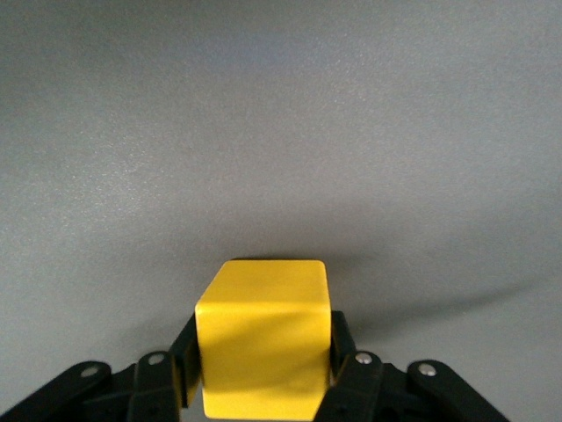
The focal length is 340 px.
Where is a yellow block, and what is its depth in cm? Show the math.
Position in the image: (262, 314)
Opposite edges: (198, 340), (329, 340)
Size in pixels = 329 − 198 = 131 px
Real size ≈ 4.9 cm
Distance = focal length × real size ÷ size in pixels = 340 × 4.9 ÷ 131 = 12.7 cm
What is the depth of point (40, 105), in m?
0.16
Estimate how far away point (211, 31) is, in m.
0.15
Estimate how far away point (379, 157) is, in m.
0.16
